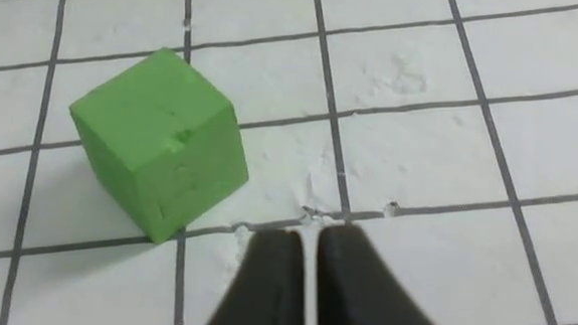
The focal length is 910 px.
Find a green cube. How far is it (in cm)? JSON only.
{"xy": [157, 127], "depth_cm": 25.0}
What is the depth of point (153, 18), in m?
0.342
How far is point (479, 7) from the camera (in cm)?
32.8
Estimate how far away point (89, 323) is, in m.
0.249
